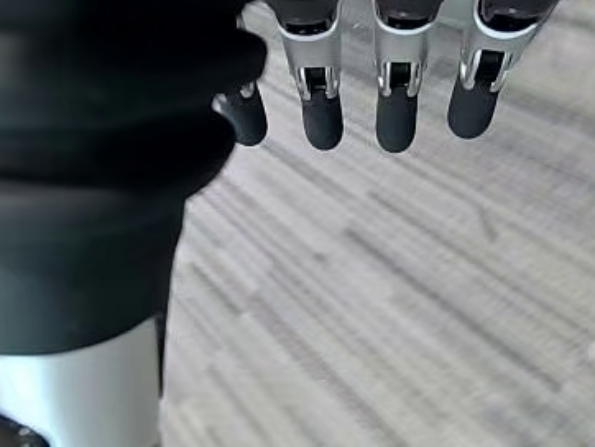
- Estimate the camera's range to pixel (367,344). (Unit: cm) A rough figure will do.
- It's 72 cm away.
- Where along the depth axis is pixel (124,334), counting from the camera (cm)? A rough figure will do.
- It's about 7 cm away.
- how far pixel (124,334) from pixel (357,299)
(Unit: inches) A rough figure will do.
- My estimate is 28 in.
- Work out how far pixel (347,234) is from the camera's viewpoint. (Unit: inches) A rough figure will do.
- Around 31 in.
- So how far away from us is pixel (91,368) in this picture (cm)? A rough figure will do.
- Roughly 7 cm from the viewpoint.
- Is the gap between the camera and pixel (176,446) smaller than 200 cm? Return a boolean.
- True
